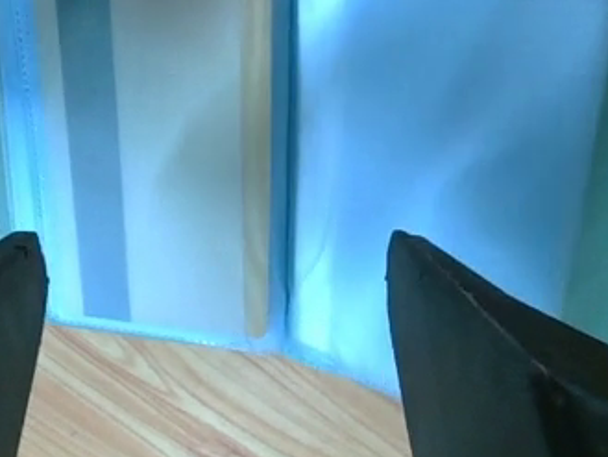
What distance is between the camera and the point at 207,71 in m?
0.168

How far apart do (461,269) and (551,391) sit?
0.043 m

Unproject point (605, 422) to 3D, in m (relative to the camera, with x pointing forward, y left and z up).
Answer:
(0.073, -0.026, -0.017)

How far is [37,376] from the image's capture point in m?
0.232

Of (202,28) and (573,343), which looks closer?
(573,343)

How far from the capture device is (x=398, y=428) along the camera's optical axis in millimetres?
215

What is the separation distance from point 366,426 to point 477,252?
67 mm

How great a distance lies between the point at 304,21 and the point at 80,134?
2.32 inches

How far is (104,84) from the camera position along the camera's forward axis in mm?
174

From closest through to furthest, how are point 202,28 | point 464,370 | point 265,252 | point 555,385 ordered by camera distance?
point 555,385
point 464,370
point 202,28
point 265,252

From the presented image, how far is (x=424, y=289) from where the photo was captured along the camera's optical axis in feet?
0.434

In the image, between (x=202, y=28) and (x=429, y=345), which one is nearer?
(x=429, y=345)

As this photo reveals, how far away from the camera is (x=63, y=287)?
0.199 meters

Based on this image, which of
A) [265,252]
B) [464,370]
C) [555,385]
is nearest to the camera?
[555,385]

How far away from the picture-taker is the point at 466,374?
0.112m

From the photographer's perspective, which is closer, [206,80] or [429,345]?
[429,345]

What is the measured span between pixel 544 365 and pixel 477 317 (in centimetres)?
1.8

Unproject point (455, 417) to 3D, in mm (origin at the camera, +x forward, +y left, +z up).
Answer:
(117, -21, -26)

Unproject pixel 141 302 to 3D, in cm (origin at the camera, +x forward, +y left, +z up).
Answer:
(19.6, 4.1, -1.8)

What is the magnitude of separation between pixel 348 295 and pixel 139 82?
0.068 meters

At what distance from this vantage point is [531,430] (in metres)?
0.090

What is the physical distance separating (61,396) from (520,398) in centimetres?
17.4

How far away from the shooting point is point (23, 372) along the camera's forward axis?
14.2cm
